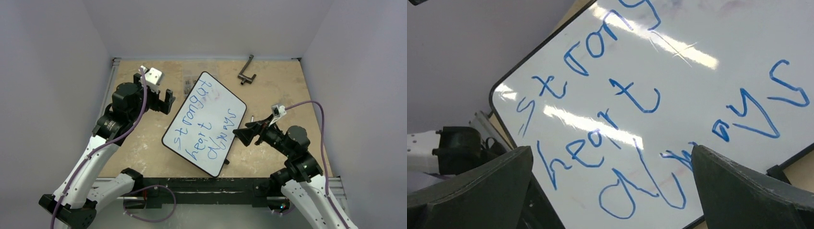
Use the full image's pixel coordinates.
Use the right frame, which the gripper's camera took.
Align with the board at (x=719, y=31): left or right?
The answer is right.

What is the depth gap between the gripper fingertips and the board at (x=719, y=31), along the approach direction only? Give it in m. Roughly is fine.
That'd be 0.19 meters.

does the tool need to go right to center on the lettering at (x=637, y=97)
yes

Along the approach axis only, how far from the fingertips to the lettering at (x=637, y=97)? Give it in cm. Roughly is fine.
Something like 15 centimeters.

